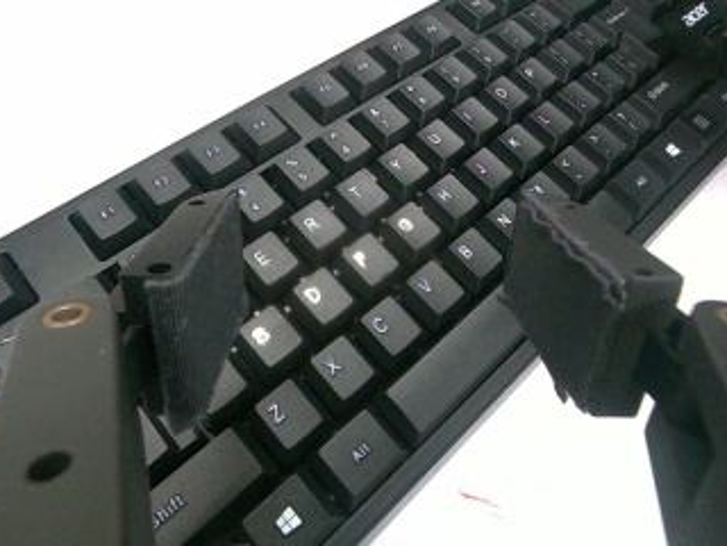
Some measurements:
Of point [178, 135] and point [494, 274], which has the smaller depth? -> Point [494, 274]
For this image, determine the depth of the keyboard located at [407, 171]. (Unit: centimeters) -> 16.5 centimeters
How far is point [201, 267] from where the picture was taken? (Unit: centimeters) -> 8.4 centimeters
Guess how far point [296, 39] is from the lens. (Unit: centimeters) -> 21.6 centimeters
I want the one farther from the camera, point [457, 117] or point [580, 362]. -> Point [457, 117]
